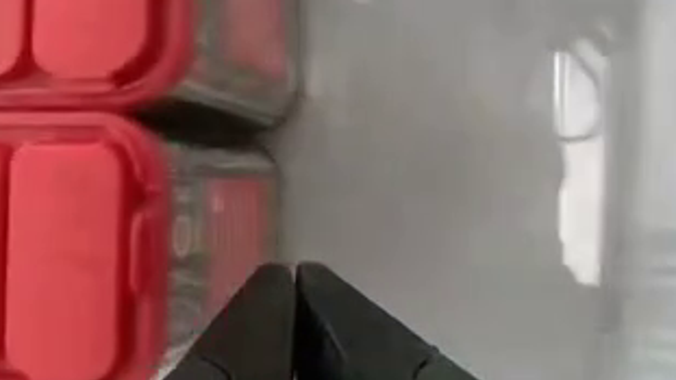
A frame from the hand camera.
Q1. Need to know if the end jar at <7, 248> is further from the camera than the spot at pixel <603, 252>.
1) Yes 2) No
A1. 2

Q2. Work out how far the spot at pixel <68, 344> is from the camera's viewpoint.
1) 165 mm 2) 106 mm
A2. 2

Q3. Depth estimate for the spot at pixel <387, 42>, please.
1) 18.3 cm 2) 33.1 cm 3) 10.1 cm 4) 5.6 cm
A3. 1

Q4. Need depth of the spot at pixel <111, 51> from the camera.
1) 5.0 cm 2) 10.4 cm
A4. 2

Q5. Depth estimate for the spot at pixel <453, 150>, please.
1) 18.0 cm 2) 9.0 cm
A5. 1

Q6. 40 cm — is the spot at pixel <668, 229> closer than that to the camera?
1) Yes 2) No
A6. 1

